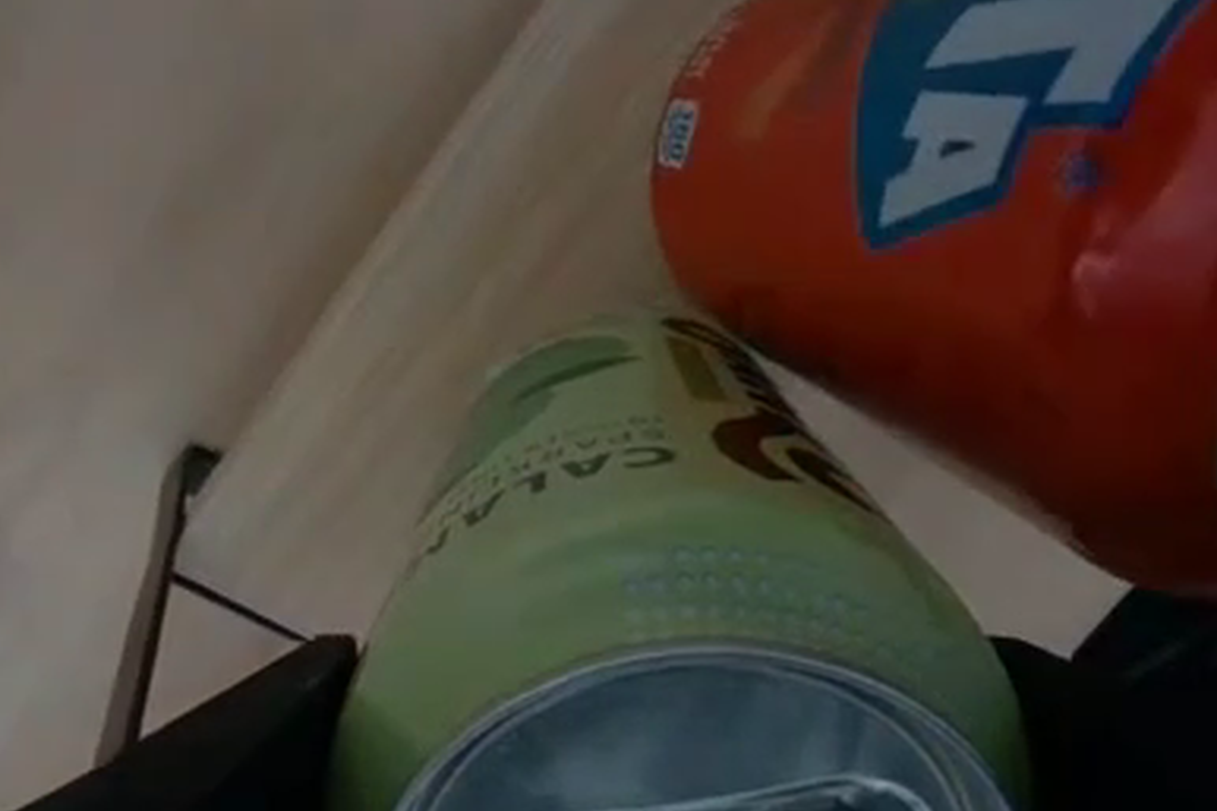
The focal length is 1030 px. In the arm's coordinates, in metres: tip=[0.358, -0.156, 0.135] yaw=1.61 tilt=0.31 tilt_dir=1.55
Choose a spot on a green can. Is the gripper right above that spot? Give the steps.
Green can: at (669, 758)
Spot straight below the gripper: (669, 689)
Error right in the image ~ -0.011 m
Error up in the image ~ 0.010 m (measured in the arm's xy plane; from this camera angle, the point appears below the landing spot)
Image right, in the arm's axes = (cos(yaw), sin(yaw)) = (cos(1.61), sin(1.61)) = (-0.039, 0.999)
Image up, in the arm's axes = (-sin(yaw), cos(yaw)) = (-0.999, -0.039)
Move = error right * image right + error up * image up = -0.011 * (-0.039, 0.999) + 0.010 * (-0.999, -0.039) = (-0.010, -0.011) m
Target = tip + move = (0.358, -0.156) + (-0.010, -0.011) = (0.348, -0.167) m
Distance to move = sqrt((-0.010)**2 + (-0.011)**2) = 0.015 m
Lined up (within 0.02 m)? 0.015 < 0.02, so yes
